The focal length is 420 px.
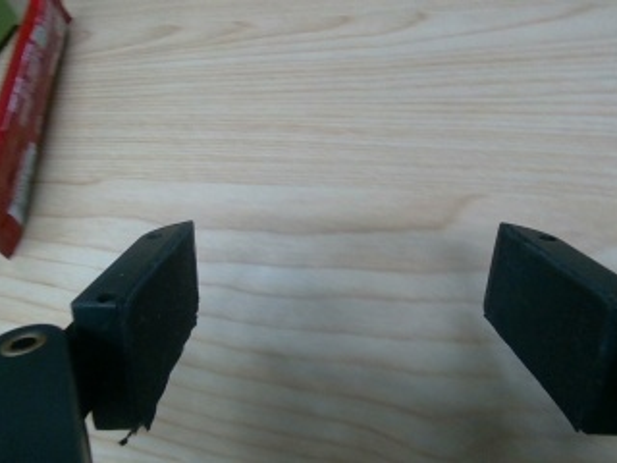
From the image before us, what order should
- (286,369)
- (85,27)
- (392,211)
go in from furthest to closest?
1. (85,27)
2. (392,211)
3. (286,369)

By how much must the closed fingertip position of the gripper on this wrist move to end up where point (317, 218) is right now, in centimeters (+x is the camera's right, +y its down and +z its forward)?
(-0.4, -1.1, 2.4)

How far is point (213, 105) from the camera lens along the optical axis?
0.172 meters

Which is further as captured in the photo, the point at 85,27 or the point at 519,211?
the point at 85,27

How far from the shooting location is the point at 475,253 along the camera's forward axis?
123 mm

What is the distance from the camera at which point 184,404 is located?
11.2 cm

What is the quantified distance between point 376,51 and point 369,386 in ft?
0.437

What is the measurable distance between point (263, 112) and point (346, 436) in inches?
4.69

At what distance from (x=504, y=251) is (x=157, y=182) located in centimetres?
12.0

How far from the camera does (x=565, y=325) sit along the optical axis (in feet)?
0.235

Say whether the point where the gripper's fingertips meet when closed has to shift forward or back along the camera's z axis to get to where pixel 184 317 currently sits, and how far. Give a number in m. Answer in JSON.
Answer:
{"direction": "back", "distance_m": 0.022}

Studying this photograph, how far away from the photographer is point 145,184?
0.155 meters

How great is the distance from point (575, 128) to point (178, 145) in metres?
0.142

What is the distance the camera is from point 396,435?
102 mm

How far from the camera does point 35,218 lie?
154mm

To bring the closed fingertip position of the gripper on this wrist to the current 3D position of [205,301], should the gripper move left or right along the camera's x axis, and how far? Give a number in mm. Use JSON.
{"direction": "left", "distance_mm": 38}

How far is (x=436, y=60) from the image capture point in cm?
16.6

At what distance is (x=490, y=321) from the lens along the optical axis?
110mm

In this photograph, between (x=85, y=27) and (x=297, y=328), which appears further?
(x=85, y=27)

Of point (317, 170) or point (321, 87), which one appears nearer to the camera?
point (317, 170)

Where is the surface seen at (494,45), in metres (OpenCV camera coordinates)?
(0.073, -0.074, 0.166)

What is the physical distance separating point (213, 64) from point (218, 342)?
4.97 inches

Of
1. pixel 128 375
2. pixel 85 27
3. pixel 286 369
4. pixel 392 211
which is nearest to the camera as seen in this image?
pixel 128 375

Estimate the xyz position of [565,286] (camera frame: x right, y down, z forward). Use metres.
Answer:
(0.044, 0.009, 0.072)

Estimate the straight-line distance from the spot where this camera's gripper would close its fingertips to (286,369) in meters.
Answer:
0.033

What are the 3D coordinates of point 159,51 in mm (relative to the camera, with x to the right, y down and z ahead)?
(-71, -86, 198)

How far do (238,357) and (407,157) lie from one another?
0.281 ft
